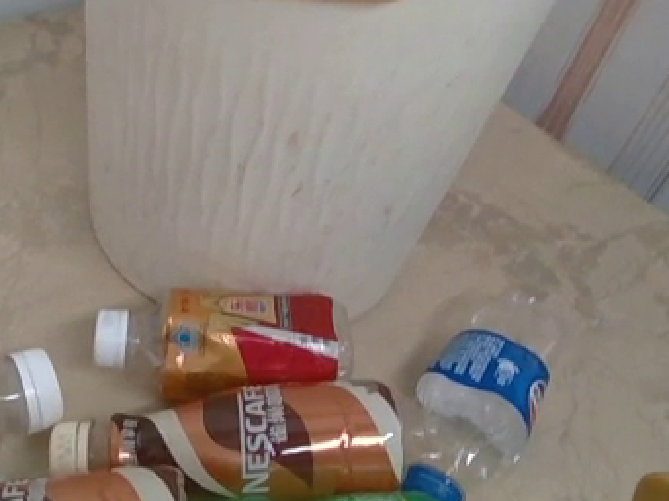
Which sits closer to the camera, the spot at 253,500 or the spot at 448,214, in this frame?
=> That would be the spot at 253,500.
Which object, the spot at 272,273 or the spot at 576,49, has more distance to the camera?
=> It would be the spot at 576,49.
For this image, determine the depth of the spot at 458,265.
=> I'd say 561 mm.
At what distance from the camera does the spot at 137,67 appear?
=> Estimated at 354 mm.
